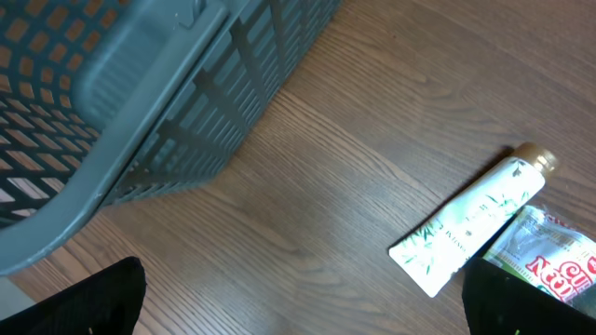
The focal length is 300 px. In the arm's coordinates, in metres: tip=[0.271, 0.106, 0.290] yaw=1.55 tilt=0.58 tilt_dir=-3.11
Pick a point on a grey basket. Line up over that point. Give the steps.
Grey basket: at (155, 73)
Going straight down, the gripper lands at: (305, 222)
Offset right in the picture ≈ -0.065 m
Offset up in the picture ≈ 0.080 m
Picture right, in the arm's axes = (cos(yaw), sin(yaw)) = (cos(1.55), sin(1.55)) = (0.021, 1.000)
Picture up, in the arm's axes = (-sin(yaw), cos(yaw)) = (-1.000, 0.021)
Move = offset right × picture right + offset up × picture up = -0.065 × (0.021, 1.000) + 0.080 × (-1.000, 0.021) = (-0.081, -0.063) m
New position = tip + move = (0.271, 0.106) + (-0.081, -0.063) = (0.190, 0.043) m
Length of the move = √((-0.081)² + (-0.063)²) = 0.103 m
Lined up to begin with (within 0.02 m)? 0.103 ≥ 0.02, so no
